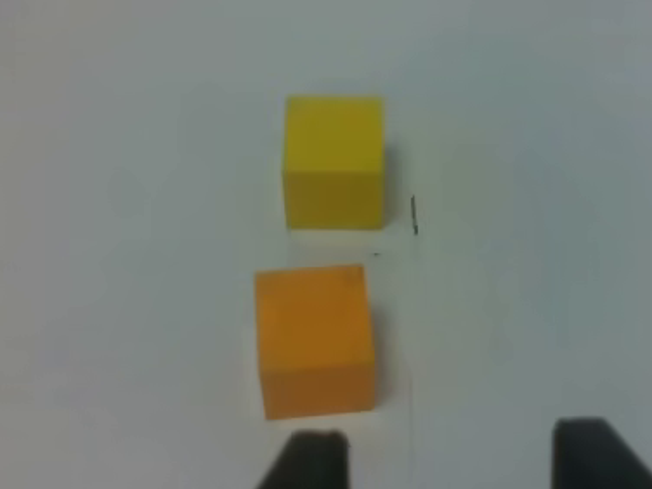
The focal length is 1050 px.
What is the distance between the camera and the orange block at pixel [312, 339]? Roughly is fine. 0.36 meters
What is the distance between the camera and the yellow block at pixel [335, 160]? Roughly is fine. 0.40 meters
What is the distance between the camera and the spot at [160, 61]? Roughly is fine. 0.48 meters
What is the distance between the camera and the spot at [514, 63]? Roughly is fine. 0.48 meters
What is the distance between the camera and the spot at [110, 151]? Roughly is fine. 0.45 meters
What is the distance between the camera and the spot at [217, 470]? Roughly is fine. 0.37 meters
